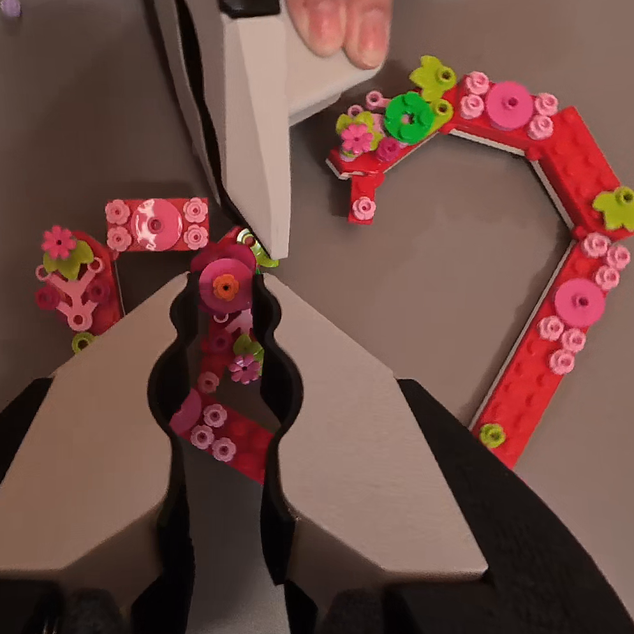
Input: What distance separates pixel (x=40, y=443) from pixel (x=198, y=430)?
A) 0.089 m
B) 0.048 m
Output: A
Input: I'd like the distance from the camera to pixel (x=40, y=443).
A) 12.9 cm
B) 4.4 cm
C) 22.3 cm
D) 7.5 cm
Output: D
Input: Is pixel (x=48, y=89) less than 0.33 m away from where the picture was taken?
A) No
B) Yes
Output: B
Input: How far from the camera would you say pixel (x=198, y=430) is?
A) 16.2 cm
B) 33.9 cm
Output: A
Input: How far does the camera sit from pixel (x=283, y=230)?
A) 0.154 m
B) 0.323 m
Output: A
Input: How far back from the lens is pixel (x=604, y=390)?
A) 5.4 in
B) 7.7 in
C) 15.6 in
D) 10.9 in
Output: B
